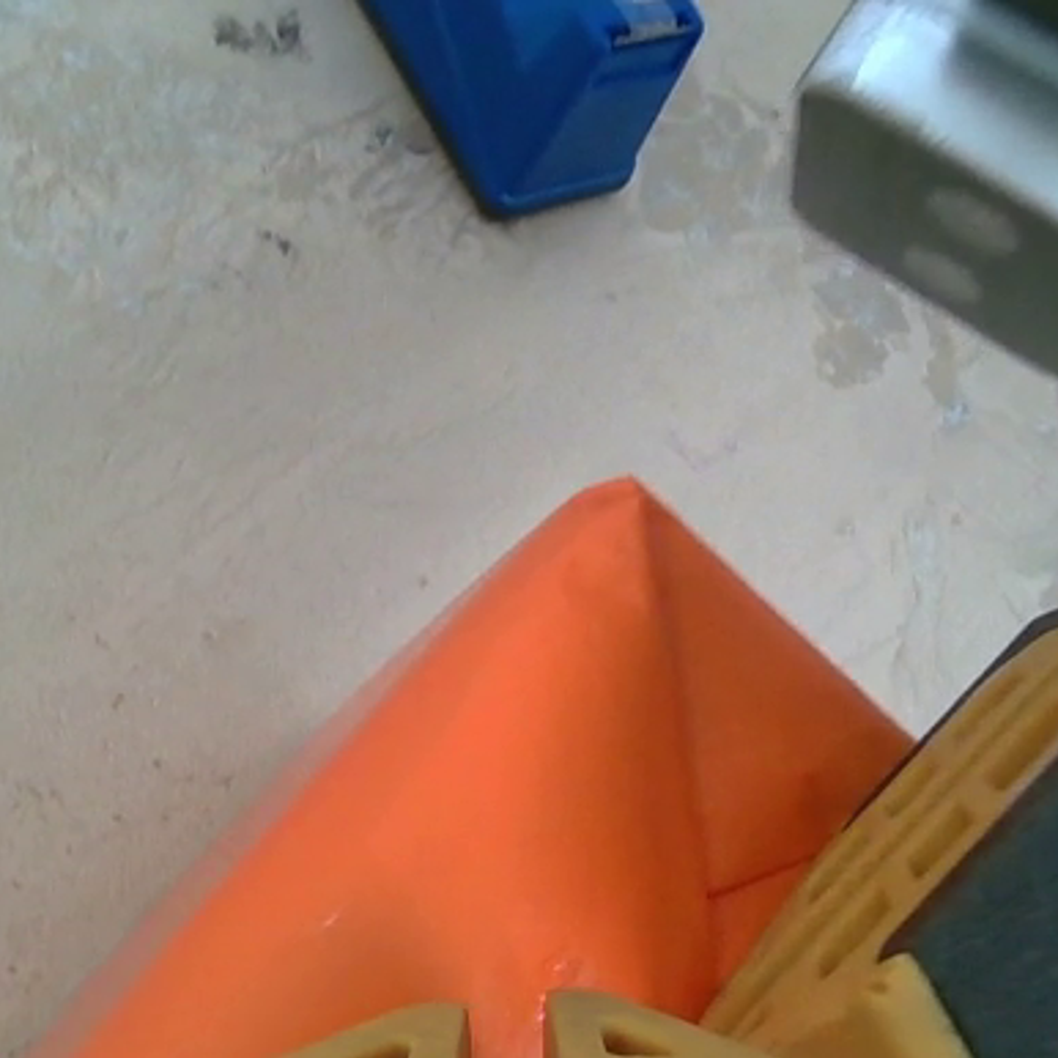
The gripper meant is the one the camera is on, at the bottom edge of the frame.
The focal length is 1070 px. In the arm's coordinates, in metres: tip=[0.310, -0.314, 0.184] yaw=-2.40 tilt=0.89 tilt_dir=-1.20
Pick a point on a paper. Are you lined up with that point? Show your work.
Paper: pixel (533, 796)
Where the gripper would land if lowered straight down: (458, 1041)
Offset right in the picture ~ 0.008 m
Offset up in the picture ~ 0.025 m
Picture right, in the arm's axes = (cos(yaw), sin(yaw)) = (cos(-2.40), sin(-2.40)) = (-0.737, -0.675)
Picture up, in the arm's axes = (-sin(yaw), cos(yaw)) = (0.675, -0.737)
Move = offset right * picture right + offset up * picture up = 0.008 * (-0.737, -0.675) + 0.025 * (0.675, -0.737) = (0.011, -0.024) m
New position = tip + move = (0.310, -0.314) + (0.011, -0.024) = (0.321, -0.338) m
Length of the move = sqrt(0.011**2 + (-0.024)**2) = 0.026 m
Lined up (within 0.02 m)? 0.026 >= 0.02, so no
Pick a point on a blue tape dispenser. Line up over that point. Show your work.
Blue tape dispenser: pixel (541, 97)
Where the gripper would land if lowered straight down: (458, 1041)
Offset right in the picture ~ 0.063 m
Offset up in the picture ~ 0.254 m
Picture right, in the arm's axes = (cos(yaw), sin(yaw)) = (cos(-2.40), sin(-2.40)) = (-0.737, -0.675)
Picture up, in the arm's axes = (-sin(yaw), cos(yaw)) = (0.675, -0.737)
Move = offset right * picture right + offset up * picture up = 0.063 * (-0.737, -0.675) + 0.254 * (0.675, -0.737) = (0.125, -0.230) m
New position = tip + move = (0.310, -0.314) + (0.125, -0.230) = (0.435, -0.544) m
Length of the move = sqrt(0.125**2 + (-0.230)**2) = 0.262 m
Already lined up (within 0.02 m)? 0.262 >= 0.02, so no
